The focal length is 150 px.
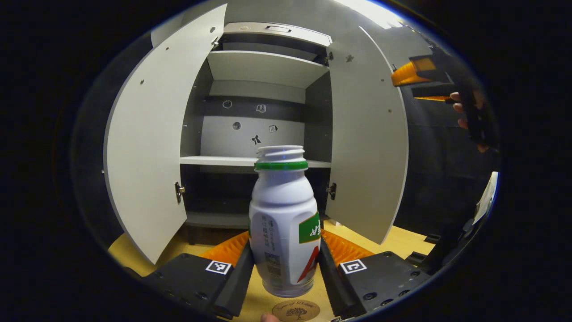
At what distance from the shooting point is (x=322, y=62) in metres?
0.484

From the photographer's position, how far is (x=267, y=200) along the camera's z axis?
0.086 metres

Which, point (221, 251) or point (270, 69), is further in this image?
point (270, 69)

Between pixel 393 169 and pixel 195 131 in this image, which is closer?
pixel 393 169

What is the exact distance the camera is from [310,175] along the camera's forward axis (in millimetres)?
593

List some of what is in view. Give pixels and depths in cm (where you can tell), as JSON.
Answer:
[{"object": "round wooden coaster", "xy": [296, 310]}, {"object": "cabinet", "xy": [263, 67], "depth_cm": 47.7}, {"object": "wooden table", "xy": [402, 241]}, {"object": "white bottle", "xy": [284, 223], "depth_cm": 8.1}]

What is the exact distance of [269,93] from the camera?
639mm

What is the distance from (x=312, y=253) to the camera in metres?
0.089

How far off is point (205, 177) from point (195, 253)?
370mm

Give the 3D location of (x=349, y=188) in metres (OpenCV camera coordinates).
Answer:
(0.182, 0.079, 0.371)

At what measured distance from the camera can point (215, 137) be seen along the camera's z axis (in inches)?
23.02

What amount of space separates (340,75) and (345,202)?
0.476 meters

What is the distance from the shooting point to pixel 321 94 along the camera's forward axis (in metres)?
0.534

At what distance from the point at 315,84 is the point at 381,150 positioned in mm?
518

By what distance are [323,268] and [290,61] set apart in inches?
25.86

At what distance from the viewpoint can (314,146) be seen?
1.978ft

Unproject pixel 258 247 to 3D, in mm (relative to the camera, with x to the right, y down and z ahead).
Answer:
(-20, 73, 90)

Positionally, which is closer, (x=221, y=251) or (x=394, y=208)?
(x=221, y=251)
